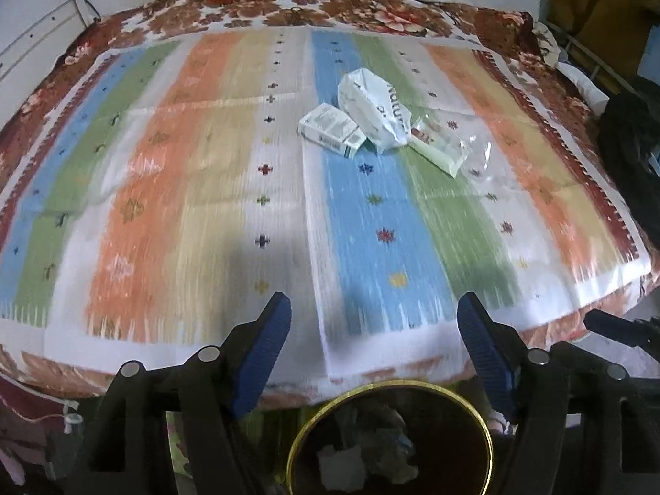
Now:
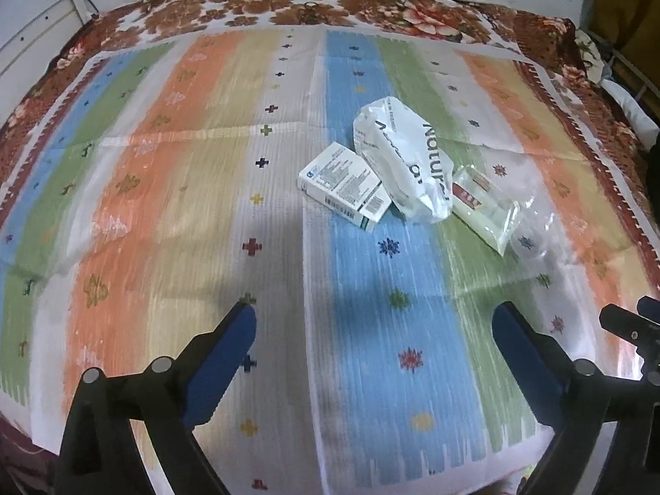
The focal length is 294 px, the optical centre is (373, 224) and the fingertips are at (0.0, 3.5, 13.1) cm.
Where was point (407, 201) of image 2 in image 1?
[377, 134]
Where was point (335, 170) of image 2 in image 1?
[325, 118]
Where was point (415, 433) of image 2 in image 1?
[394, 288]
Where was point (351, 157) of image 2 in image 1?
[336, 111]
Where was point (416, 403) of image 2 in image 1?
[392, 265]
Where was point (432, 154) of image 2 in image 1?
[394, 104]
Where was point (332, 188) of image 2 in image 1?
[323, 129]
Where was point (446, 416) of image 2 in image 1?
[417, 278]
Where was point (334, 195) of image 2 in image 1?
[325, 133]
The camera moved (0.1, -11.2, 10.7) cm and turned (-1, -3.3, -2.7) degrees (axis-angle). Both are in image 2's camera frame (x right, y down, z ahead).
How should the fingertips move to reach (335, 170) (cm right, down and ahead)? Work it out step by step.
Match in image 1: (325, 118)
Lens distortion: too large to triangulate
Depth ≈ 32.0 cm
Right of the camera = (x - centre x) · depth / focal length = (335 - 373) · 32.0 / 294 = -4.1 cm
Down from the camera = (y - centre y) · depth / focal length = (170 - 224) · 32.0 / 294 = -5.9 cm
Offset = (right, down, depth) - fingertips = (-4.1, -5.9, 32.0) - (0.0, 3.5, 13.1) = (-4.1, -9.4, 18.9) cm
Between the fingers? no
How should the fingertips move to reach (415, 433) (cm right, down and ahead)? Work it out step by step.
Match in image 1: (394, 288)
Lens distortion: too large to triangulate
Depth ≈ 20.3 cm
Right of the camera ≈ 3.6 cm
Down from the camera ≈ 17.7 cm
Offset = (right, down, depth) - fingertips = (3.6, 17.7, 20.3) - (0.0, 3.5, 13.1) = (3.6, 14.2, 7.2) cm
Between the fingers? no
